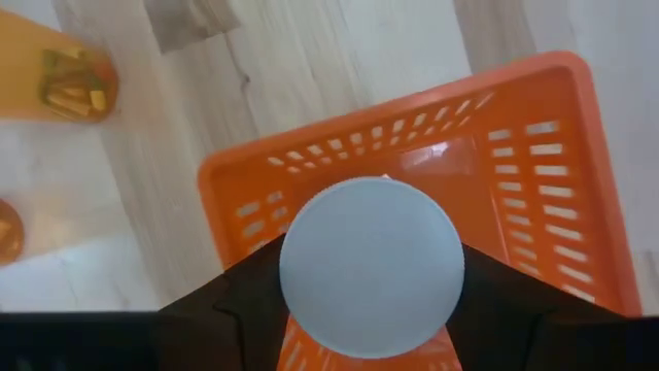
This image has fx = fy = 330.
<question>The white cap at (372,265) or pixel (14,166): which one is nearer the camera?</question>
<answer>The white cap at (372,265).</answer>
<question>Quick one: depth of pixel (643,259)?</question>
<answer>Approximately 144 mm.</answer>
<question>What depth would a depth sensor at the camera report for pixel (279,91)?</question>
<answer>Approximately 151 mm.</answer>
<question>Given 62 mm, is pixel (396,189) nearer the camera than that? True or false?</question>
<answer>False.</answer>
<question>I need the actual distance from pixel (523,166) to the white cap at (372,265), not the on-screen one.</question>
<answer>Approximately 74 mm.</answer>
